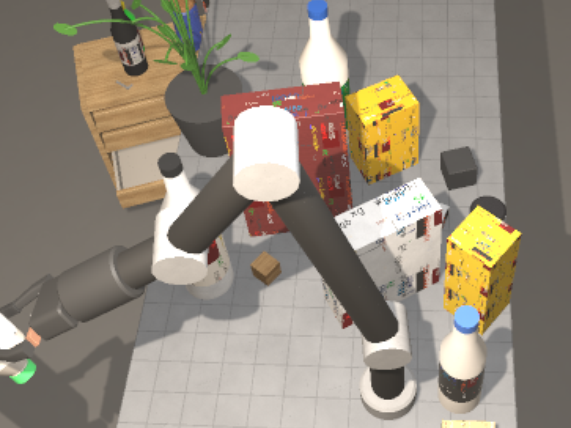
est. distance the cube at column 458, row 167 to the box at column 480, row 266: 0.29 m
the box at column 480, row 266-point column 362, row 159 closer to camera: The box at column 480, row 266
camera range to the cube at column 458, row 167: 1.46 m
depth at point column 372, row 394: 1.28 m
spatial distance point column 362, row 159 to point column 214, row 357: 0.39 m
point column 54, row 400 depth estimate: 2.31 m
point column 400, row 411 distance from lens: 1.27 m
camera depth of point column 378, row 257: 1.26 m
